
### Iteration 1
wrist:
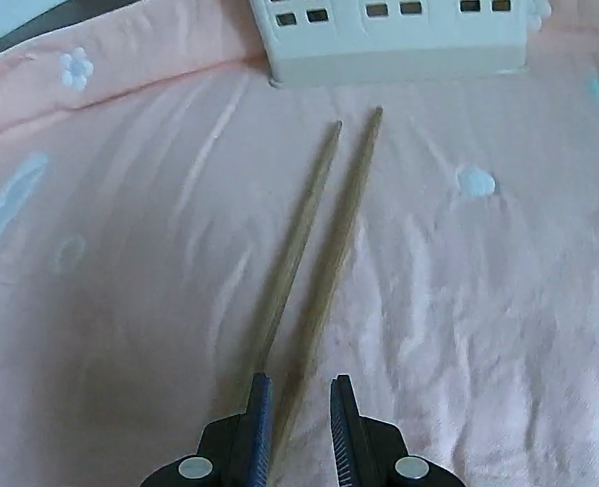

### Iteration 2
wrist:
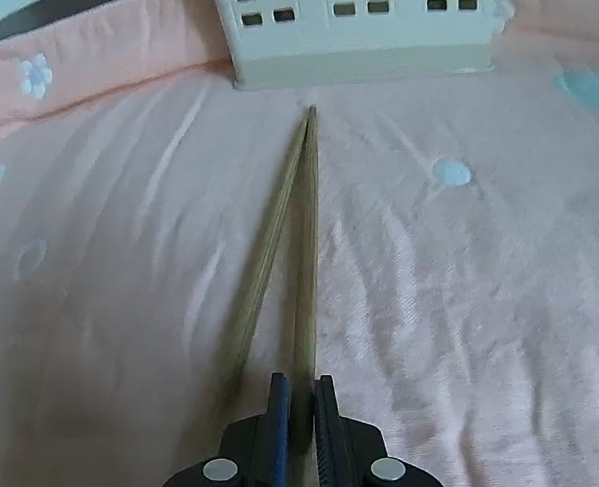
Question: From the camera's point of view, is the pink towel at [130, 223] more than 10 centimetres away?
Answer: Yes

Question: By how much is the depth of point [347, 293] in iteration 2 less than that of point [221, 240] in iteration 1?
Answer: 5.0 centimetres

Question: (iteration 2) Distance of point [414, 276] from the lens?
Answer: 15.8 centimetres

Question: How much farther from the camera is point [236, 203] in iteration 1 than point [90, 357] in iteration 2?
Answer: 6.8 centimetres

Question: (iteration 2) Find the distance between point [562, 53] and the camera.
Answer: 28.8 centimetres

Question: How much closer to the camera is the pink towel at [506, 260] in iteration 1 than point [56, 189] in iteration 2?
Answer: 8.9 centimetres

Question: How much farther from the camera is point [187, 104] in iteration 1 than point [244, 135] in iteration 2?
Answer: 7.0 centimetres

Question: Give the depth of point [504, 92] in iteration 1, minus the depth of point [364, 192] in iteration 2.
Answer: 5.2 centimetres

